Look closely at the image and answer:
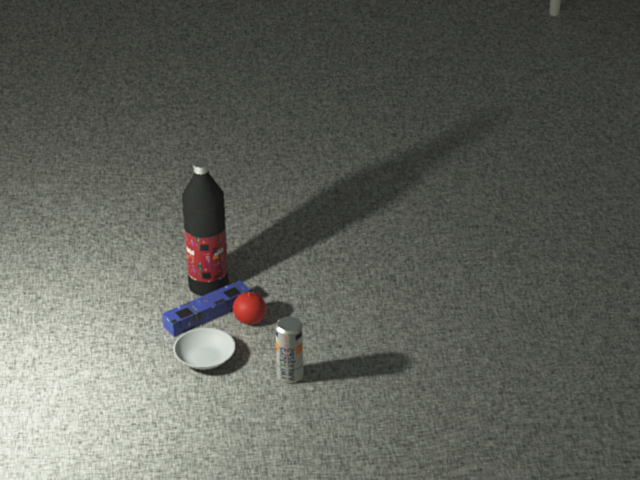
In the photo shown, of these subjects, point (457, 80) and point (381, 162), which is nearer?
point (381, 162)

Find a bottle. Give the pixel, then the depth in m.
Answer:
(205, 232), 3.207 m

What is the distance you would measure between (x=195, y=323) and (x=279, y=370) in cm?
24.9

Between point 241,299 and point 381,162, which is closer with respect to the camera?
point 241,299

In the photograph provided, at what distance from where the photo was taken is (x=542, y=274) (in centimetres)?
335.8

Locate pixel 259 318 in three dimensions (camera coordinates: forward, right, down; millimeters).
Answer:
(3201, -126, 163)

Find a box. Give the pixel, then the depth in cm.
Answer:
(203, 309), 321.0 cm

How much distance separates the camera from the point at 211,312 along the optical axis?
3225 millimetres

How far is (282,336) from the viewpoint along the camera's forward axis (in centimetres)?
300.2

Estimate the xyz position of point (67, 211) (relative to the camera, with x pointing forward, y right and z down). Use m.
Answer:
(3.574, -0.587, -0.066)

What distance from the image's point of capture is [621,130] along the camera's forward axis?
384.1 centimetres

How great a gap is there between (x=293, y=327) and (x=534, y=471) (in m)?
0.539

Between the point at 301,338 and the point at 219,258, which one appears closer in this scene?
the point at 301,338

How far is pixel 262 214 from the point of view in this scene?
3556 millimetres

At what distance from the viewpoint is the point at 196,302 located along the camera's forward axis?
10.596 ft

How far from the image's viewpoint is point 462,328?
320.9 cm

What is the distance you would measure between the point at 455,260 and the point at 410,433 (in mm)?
572

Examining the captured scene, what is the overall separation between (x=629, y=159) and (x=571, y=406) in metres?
0.928

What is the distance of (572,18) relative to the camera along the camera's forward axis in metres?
4.331
